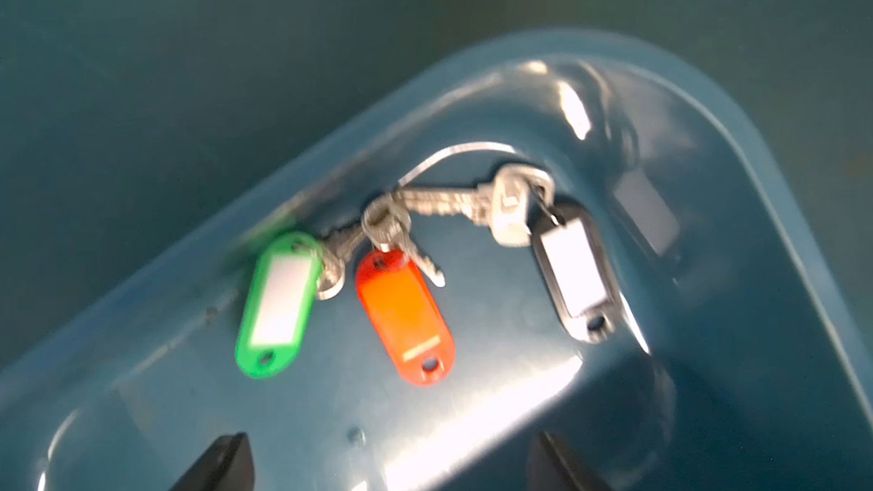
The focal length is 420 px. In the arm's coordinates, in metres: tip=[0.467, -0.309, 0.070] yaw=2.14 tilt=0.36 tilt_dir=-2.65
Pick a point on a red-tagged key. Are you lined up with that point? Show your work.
Red-tagged key: at (403, 321)
Spot straight below the gripper: (387, 342)
Offset right in the image ≈ 0.006 m
Offset up in the image ≈ 0.007 m
Image right, in the arm's axes = (cos(yaw), sin(yaw)) = (cos(2.14), sin(2.14)) = (-0.539, 0.842)
Image up, in the arm's axes = (-sin(yaw), cos(yaw)) = (-0.842, -0.539)
Move = offset right × image right + offset up × image up = 0.006 × (-0.539, 0.842) + 0.007 × (-0.842, -0.539) = (-0.009, 0.001) m
New position = tip + move = (0.467, -0.309) + (-0.009, 0.001) = (0.458, -0.308) m
Distance to move = √((-0.009)² + 0.001²) = 0.009 m
Lined up (within 0.02 m)? 0.009 < 0.02, so yes
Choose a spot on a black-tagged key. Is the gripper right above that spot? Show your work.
Black-tagged key: at (573, 270)
Spot straight below the gripper: (387, 342)
Offset right in the image ≈ 0.061 m
Offset up in the image ≈ 0.023 m
Image right, in the arm's axes = (cos(yaw), sin(yaw)) = (cos(2.14), sin(2.14)) = (-0.539, 0.842)
Image up, in the arm's axes = (-sin(yaw), cos(yaw)) = (-0.842, -0.539)
Move = offset right × image right + offset up × image up = 0.061 × (-0.539, 0.842) + 0.023 × (-0.842, -0.539) = (-0.052, 0.039) m
New position = tip + move = (0.467, -0.309) + (-0.052, 0.039) = (0.415, -0.270) m
Distance to move = √((-0.052)² + 0.039²) = 0.065 m
Lined up (within 0.02 m)? 0.065 ≥ 0.02, so no
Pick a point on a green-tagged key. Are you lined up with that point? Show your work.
Green-tagged key: at (278, 303)
Spot straight below the gripper: (387, 342)
Offset right in the image ≈ -0.033 m
Offset up in the image ≈ 0.017 m
Image right, in the arm's axes = (cos(yaw), sin(yaw)) = (cos(2.14), sin(2.14)) = (-0.539, 0.842)
Image up, in the arm's axes = (-sin(yaw), cos(yaw)) = (-0.842, -0.539)
Move = offset right × image right + offset up × image up = -0.033 × (-0.539, 0.842) + 0.017 × (-0.842, -0.539) = (0.003, -0.037) m
New position = tip + move = (0.467, -0.309) + (0.003, -0.037) = (0.470, -0.346) m
Distance to move = √(0.003² + (-0.037)²) = 0.037 m
Lined up (within 0.02 m)? 0.037 ≥ 0.02, so no
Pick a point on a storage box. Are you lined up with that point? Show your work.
Storage box: at (765, 164)
Spot straight below the gripper: (387, 342)
Offset right in the image ≈ 0.081 m
Offset up in the image ≈ 0.058 m
Image right, in the arm's axes = (cos(yaw), sin(yaw)) = (cos(2.14), sin(2.14)) = (-0.539, 0.842)
Image up, in the arm's axes = (-sin(yaw), cos(yaw)) = (-0.842, -0.539)
Move = offset right × image right + offset up × image up = 0.081 × (-0.539, 0.842) + 0.058 × (-0.842, -0.539) = (-0.092, 0.037) m
New position = tip + move = (0.467, -0.309) + (-0.092, 0.037) = (0.375, -0.272) m
Distance to move = √((-0.092)² + 0.037²) = 0.099 m
Lined up (within 0.02 m)? 0.099 ≥ 0.02, so no
